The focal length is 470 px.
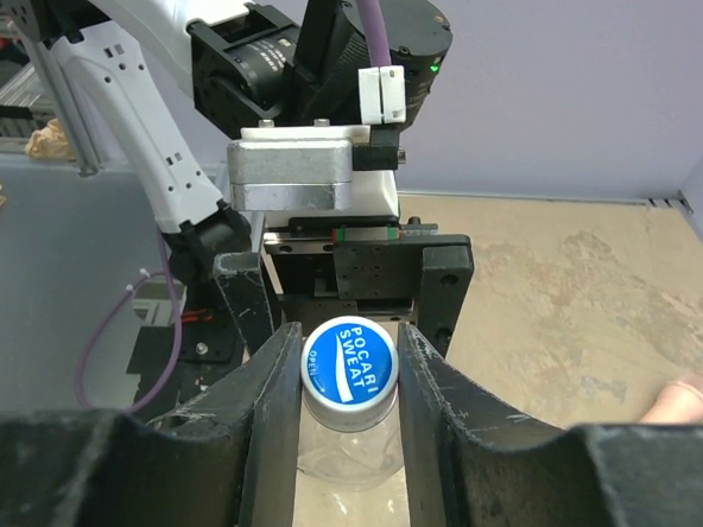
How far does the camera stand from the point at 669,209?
2.623ft

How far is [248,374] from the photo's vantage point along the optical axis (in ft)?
0.319

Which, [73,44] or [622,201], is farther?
[622,201]

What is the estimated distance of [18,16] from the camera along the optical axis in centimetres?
40.1

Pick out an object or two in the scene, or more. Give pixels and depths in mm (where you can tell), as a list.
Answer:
- bottle [347,455]
- cap [349,372]: 120 mm

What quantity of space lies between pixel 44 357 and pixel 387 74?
1.829ft

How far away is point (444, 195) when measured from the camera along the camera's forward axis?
0.794 m

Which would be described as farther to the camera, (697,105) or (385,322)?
(697,105)

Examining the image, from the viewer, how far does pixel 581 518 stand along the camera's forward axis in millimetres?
29

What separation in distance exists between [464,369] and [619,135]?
503 millimetres

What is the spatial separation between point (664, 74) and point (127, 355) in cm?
84.1

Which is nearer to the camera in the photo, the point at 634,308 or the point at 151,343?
the point at 151,343

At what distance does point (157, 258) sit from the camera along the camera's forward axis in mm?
651

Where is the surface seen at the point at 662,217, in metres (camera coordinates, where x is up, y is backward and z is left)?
(0.078, -0.783, -0.527)

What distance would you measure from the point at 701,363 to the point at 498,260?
28.8cm

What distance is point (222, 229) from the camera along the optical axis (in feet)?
1.660

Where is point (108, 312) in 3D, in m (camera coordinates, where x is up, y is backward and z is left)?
(-0.062, -0.583, 0.304)

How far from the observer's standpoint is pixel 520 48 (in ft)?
2.175
